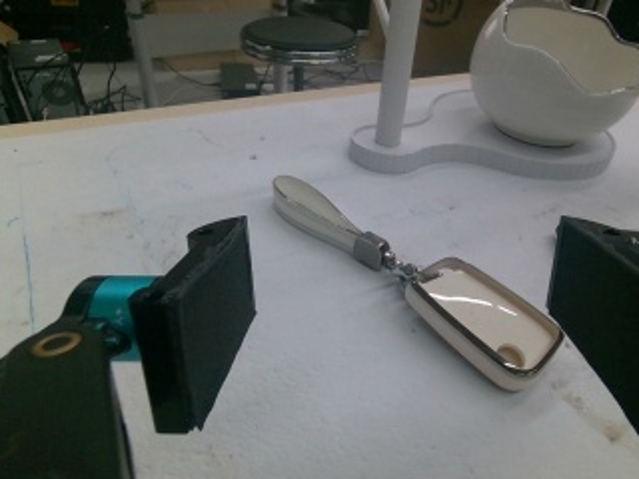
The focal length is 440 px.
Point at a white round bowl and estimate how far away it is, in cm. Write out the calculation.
Pixel: (556, 70)
Edge pixels: (476, 46), (632, 104)
Span in the image = √((632 - 476)² + (104 - 46)²) = 166 px
Actual span ≈ 12.4 cm
Depth = focal length · actual span / span in the image = 440 · 12.4 / 166 = 32.9 cm
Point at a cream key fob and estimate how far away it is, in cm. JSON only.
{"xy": [502, 334], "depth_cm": 18.8}
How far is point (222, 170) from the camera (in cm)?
30.3
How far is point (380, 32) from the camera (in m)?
2.71
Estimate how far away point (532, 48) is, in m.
0.30
